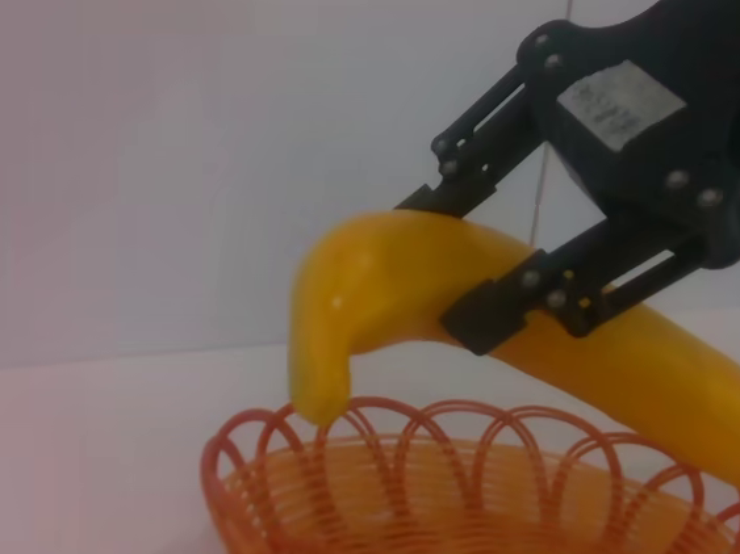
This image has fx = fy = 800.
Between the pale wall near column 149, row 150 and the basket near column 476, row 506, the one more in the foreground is the basket.
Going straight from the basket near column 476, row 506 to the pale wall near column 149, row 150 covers twenty-seven centimetres.
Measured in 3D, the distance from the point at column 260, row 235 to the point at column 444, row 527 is twenty-six centimetres.
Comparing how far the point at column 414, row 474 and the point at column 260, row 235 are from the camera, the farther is the point at column 260, row 235.
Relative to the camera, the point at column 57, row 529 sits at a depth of twenty-eight centimetres.
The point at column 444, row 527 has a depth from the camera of twenty-nine centimetres.
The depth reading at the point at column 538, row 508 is thirty centimetres.
